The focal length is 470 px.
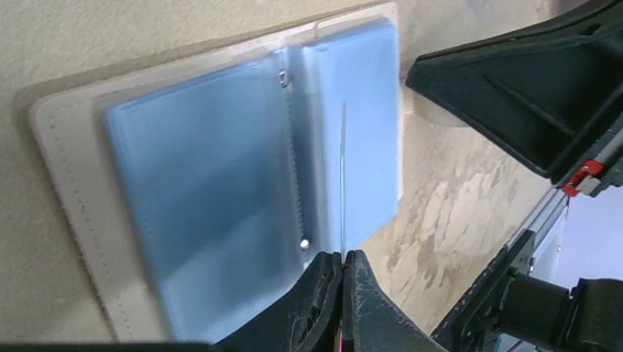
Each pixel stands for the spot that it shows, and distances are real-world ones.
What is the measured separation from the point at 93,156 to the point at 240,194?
52 mm

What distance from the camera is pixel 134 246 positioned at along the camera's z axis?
0.147 metres

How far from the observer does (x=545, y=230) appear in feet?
1.938

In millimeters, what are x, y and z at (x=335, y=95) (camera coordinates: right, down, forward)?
(10, -31, 185)

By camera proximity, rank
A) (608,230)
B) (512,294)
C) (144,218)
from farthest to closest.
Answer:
(608,230) → (512,294) → (144,218)

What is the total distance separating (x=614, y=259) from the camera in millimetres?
644

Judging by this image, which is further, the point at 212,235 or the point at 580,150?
the point at 580,150

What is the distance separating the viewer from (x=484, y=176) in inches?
14.76

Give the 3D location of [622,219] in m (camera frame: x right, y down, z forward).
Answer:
(0.443, 0.062, 0.623)

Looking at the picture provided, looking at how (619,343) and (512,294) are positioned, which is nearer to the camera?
(619,343)

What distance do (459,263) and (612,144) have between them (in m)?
0.210

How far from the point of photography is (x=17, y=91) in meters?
0.115

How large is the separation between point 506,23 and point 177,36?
10.86 inches

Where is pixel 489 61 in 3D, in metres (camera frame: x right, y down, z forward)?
(0.080, -0.052, 0.204)

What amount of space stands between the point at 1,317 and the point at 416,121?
0.670 ft

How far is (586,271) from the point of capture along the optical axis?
678 millimetres

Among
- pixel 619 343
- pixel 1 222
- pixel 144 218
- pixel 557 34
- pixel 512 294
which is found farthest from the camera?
pixel 512 294

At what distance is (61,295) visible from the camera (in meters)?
0.134

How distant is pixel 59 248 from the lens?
0.130 m

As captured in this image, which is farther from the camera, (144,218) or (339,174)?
(339,174)

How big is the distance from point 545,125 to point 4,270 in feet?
0.671

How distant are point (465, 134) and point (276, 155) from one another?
0.187 meters

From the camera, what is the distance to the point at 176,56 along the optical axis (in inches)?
5.62
